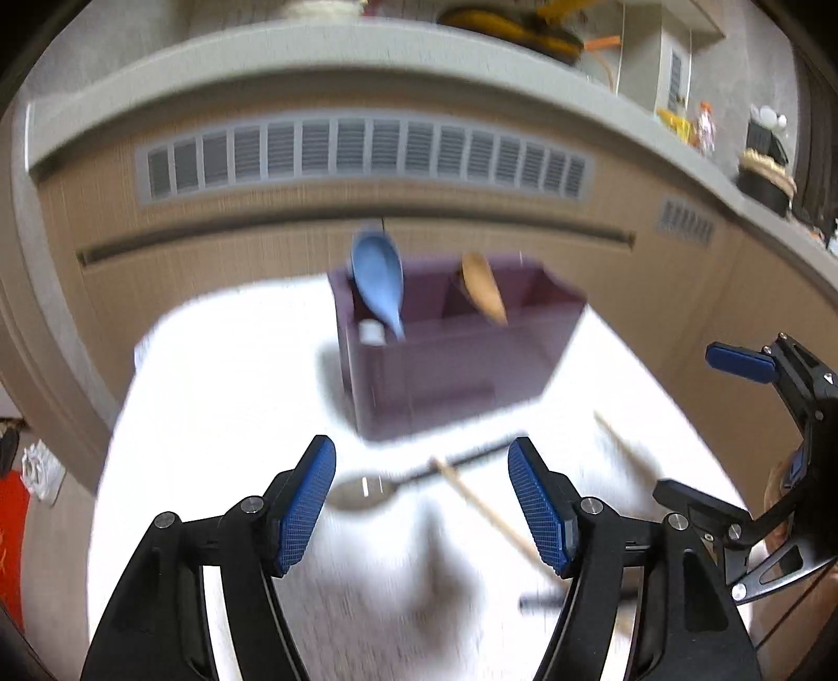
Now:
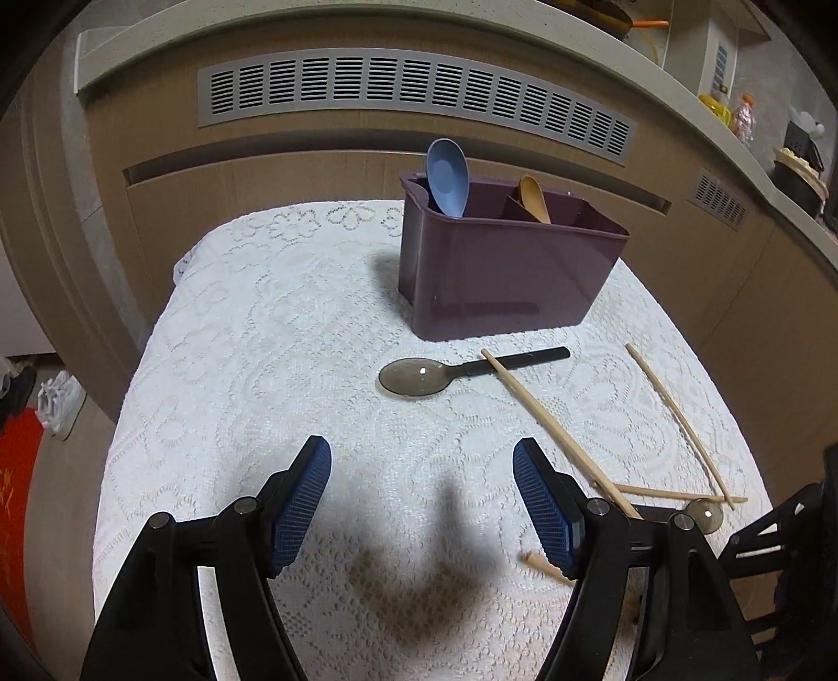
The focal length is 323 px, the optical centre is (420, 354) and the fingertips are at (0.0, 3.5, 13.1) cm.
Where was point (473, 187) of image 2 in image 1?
[408, 281]
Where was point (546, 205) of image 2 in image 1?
[495, 280]
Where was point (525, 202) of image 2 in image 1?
[470, 284]
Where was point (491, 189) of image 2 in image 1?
[429, 279]
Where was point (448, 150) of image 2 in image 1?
[373, 239]
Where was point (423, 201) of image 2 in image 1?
[348, 315]
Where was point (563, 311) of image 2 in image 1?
[522, 384]
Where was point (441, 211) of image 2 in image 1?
[373, 315]
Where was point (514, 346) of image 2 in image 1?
[465, 442]
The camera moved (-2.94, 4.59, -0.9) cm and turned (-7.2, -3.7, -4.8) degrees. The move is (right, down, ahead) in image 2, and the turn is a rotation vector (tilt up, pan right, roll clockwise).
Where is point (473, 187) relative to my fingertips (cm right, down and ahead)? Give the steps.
Same point in image 1: (408, 281)
Lens distortion: too large to triangulate
Estimated depth ≈ 23.5 cm
Right of the camera ≈ 4.3 cm
Down from the camera ≈ -13.6 cm
From the fingertips = (right, down, depth) − fingertips = (4.3, -13.6, 23.5) − (0.0, 3.5, 13.1) = (4.3, -17.1, 10.4) cm
Between the fingers? no
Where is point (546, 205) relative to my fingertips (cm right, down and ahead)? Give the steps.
Same point in image 1: (495, 280)
Lens distortion: too large to triangulate
Estimated depth ≈ 26.1 cm
Right of the camera ≈ 11.7 cm
Down from the camera ≈ -13.9 cm
From the fingertips = (right, down, depth) − fingertips = (11.7, -13.9, 26.1) − (0.0, 3.5, 13.1) = (11.7, -17.4, 13.0) cm
Between the fingers? no
